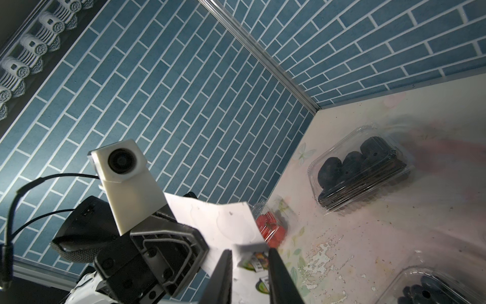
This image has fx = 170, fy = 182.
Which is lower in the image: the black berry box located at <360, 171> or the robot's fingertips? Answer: the robot's fingertips
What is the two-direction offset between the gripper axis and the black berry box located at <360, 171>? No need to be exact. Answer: right: 24 cm, then down: 10 cm
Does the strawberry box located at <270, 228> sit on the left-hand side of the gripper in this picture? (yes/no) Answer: no
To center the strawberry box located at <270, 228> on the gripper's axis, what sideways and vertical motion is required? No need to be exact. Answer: right: 7 cm, then down: 32 cm
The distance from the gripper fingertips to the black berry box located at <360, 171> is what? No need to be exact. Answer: 37 cm
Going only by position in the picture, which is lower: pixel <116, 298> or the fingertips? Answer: pixel <116, 298>
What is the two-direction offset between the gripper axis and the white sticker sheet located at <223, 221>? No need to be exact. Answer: left: 1 cm, then up: 2 cm
